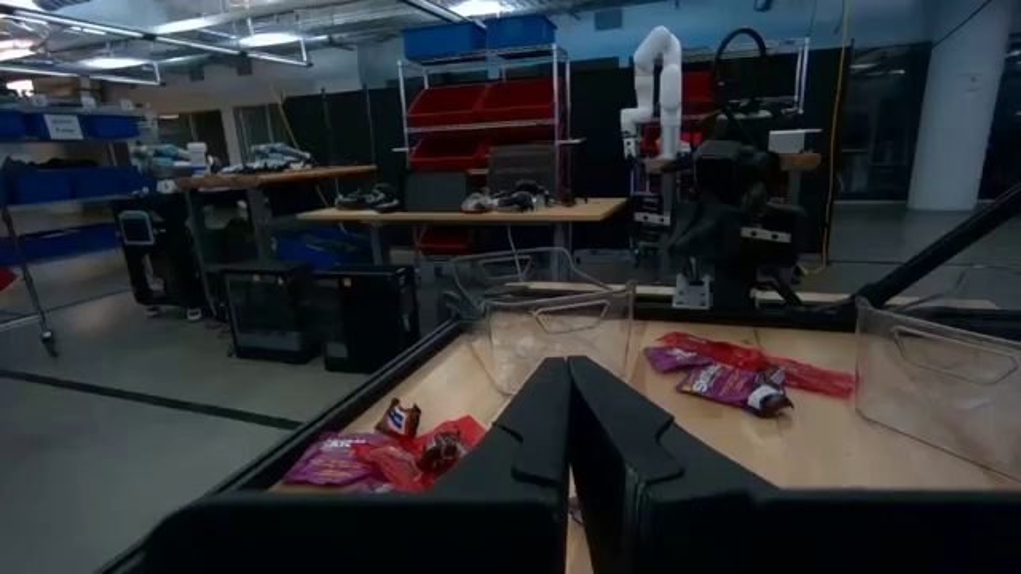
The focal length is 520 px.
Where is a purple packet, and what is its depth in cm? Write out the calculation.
Location: (672, 359)
Edges: (649, 361), (704, 356)
Size in pixels = √((704 − 649)² + (361 − 356)²) = 55 px
Real size ≈ 6.4 cm
Depth = focal length × real size ÷ size in pixels = 520 × 6.4 ÷ 55 = 60.5 cm
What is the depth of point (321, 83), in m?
5.00
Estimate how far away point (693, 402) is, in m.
0.51
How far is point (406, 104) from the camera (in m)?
4.09
